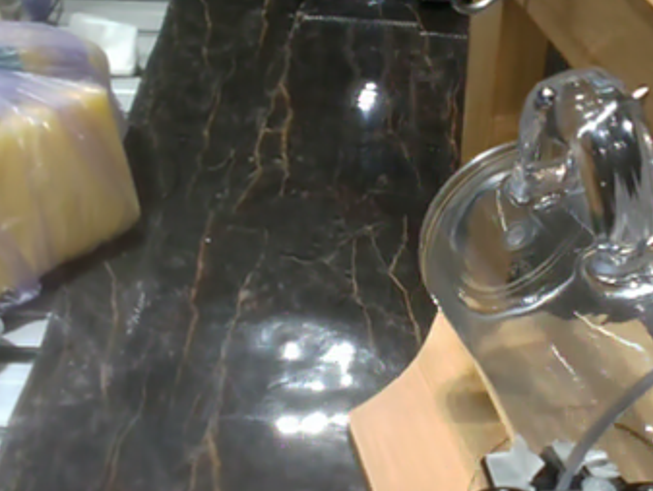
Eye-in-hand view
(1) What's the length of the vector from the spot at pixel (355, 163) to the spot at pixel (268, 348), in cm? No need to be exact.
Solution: Approx. 14 centimeters
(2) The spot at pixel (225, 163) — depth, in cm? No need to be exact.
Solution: Approx. 51 centimeters
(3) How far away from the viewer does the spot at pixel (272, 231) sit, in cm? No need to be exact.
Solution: Approx. 47 centimeters
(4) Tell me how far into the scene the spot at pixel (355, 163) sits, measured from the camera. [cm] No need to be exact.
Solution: Approx. 51 centimeters
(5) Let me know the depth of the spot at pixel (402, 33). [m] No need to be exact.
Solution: Approx. 0.60 meters
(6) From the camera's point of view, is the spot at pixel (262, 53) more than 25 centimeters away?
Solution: Yep
